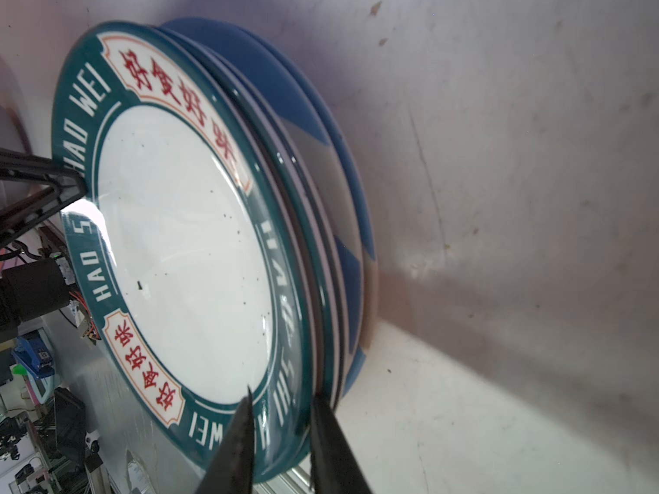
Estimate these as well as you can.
- How far off is pixel <406, 249> from pixel <0, 165>? (Unit: mm) Use a full sentence.
- A string stretched from pixel <0, 165> to pixel <406, 249> would measure 205mm.
- If I'm looking through this camera, how far away is pixel <551, 368>? (Unit: mm) Use a full sentence.
- Looking through the camera, pixel <551, 368> is about 100mm away.
- Along the viewing direction, how far away is pixel <406, 249>? (Unit: mm) Use a full sentence.
- Pixel <406, 249> appears at a camera distance of 111mm.
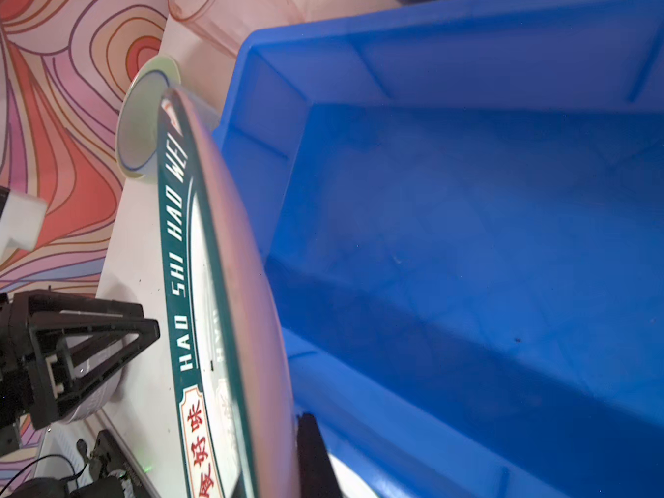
- How far off is pixel <52, 62> from pixel <118, 479>? (Unit: mm) Use a full sentence.
- A string stretched from pixel <118, 479> to pixel <52, 62> would measure 587mm.
- If I'm looking through this camera, how far away is pixel <329, 33>? (Unit: mm) Use a full sentence.
- Looking through the camera, pixel <329, 33> is about 222mm away.
- Along the viewing direction, how far away is pixel <511, 366>? (Unit: mm) Use a full sentence.
- Pixel <511, 366> appears at a camera distance of 233mm.
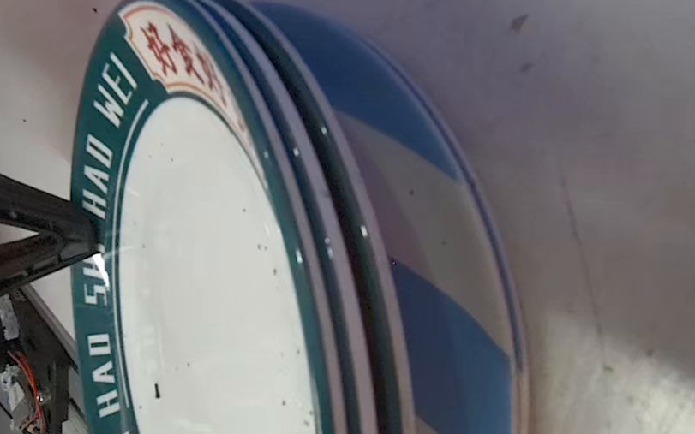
- How far off is pixel <680, 78> from pixel <525, 314>? (Unit: mm) Use a full sentence.
- A string stretched from pixel <525, 314> to pixel <680, 78> would measure 56mm.
- If I'm looking through this camera, how far away is pixel <680, 182>? (Unit: mm) Use a full sentence.
- Looking through the camera, pixel <680, 182> is about 119mm away.
- Along the viewing direction, how far away is pixel <376, 16>? (Unit: mm) Use a full sentence.
- Pixel <376, 16> appears at a camera distance of 159mm.
